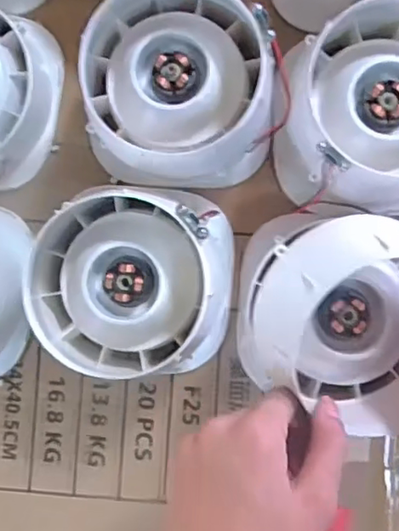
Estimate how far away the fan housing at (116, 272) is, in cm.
41.2
